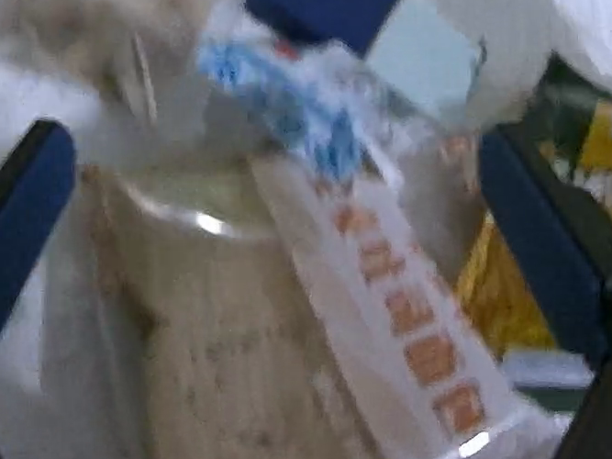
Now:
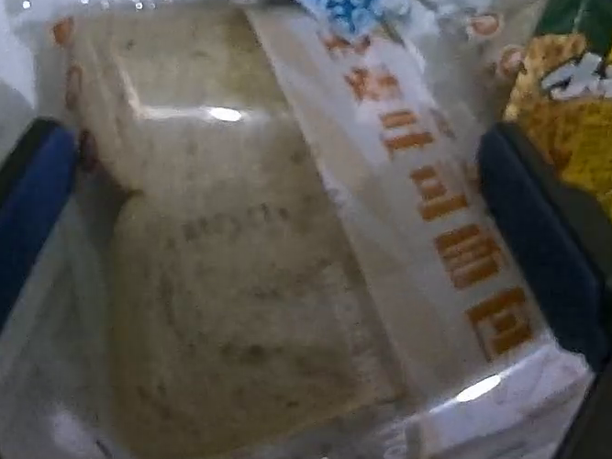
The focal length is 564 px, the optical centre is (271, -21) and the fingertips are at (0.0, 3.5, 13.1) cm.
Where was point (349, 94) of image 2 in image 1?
[333, 231]
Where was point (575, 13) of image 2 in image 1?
[548, 121]
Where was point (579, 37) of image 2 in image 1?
[551, 143]
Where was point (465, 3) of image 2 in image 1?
[441, 126]
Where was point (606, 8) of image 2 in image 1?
[577, 115]
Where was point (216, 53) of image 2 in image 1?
[221, 196]
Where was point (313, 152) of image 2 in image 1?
[304, 283]
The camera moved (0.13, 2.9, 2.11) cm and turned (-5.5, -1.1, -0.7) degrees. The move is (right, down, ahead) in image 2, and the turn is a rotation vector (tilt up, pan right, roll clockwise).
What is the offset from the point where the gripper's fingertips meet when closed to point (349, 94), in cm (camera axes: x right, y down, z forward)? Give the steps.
Match in image 1: (333, 231)
Lens distortion: too large to triangulate
Depth by eye ≈ 12.2 cm
Right of the camera = (x - centre x) · depth / focal length = (349 - 271) · 12.2 / 564 = 1.7 cm
Down from the camera = (y - centre y) · depth / focal length = (94 - (-21)) · 12.2 / 564 = 2.5 cm
From the fingertips = (right, down, depth) - fingertips = (1.7, 2.5, 12.2) - (0.0, 3.5, 13.1) = (1.7, -1.0, -0.9) cm
Between the fingers? maybe
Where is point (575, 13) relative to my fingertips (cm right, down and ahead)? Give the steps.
Match in image 1: (548, 121)
Lens distortion: too large to triangulate
Depth by eye ≈ 17.5 cm
Right of the camera ≈ 10.6 cm
Down from the camera ≈ 1.2 cm
From the fingertips = (right, down, depth) - fingertips = (10.6, 1.2, 17.5) - (0.0, 3.5, 13.1) = (10.6, -2.3, 4.4) cm
Between the fingers? no
